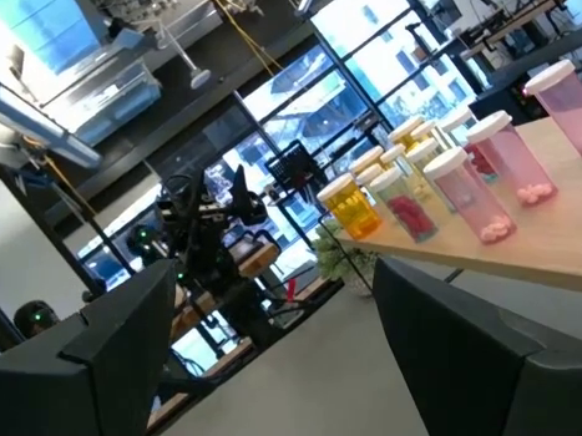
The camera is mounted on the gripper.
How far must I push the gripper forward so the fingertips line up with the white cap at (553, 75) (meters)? Around 0.171 m.
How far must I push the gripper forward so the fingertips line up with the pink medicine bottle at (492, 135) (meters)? Around 0.153 m.
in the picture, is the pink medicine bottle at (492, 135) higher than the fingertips Yes.
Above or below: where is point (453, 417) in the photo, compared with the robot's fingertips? Below.
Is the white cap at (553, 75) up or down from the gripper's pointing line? Up.
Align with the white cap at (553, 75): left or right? Right.
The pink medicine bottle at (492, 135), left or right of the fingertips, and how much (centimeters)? 14.0 cm right.
